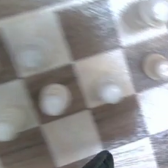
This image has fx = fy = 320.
Estimate depth: point (x=99, y=103).
Answer:
7.8 inches, roughly.
i need the depth for point (x=92, y=122)
Answer:
7.9 inches or so.
Guess how far point (x=130, y=37) is from the lens.
Answer:
7.6 inches or so.
